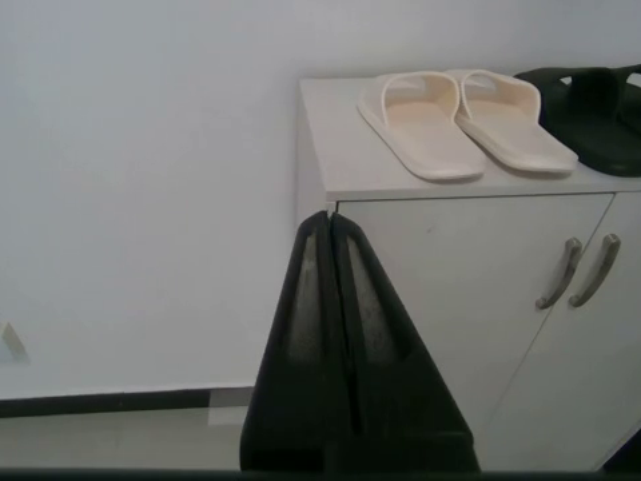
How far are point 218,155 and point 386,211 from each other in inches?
12.38

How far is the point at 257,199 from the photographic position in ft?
2.051

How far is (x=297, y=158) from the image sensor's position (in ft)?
1.941

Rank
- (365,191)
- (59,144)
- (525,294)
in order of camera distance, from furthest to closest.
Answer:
(59,144) → (525,294) → (365,191)

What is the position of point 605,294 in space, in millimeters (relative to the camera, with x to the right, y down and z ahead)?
(283, 54, 452)

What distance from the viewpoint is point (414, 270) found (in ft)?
1.272

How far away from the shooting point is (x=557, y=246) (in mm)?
397

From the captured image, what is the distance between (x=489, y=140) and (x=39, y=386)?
895 mm

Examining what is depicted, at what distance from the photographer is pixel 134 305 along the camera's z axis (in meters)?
0.716

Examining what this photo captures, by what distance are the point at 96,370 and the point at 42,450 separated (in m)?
0.201

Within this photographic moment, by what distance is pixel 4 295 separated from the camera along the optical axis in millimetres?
666

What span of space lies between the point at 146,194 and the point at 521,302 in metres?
0.483

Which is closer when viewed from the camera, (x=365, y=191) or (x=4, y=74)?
(x=365, y=191)

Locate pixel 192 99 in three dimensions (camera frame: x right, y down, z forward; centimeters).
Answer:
(-15.7, -17.3, 52.9)

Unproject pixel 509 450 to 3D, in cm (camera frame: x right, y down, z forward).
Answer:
(27.8, 31.1, 65.9)

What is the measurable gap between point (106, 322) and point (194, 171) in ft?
1.116

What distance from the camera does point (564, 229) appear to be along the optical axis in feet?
1.269

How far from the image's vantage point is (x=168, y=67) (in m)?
0.505

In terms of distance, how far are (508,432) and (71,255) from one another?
0.678 metres

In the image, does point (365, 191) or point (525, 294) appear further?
point (525, 294)

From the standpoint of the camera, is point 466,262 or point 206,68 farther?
point 206,68

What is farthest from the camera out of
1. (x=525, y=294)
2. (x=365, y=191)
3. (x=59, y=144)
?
(x=59, y=144)

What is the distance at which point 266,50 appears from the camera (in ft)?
1.681
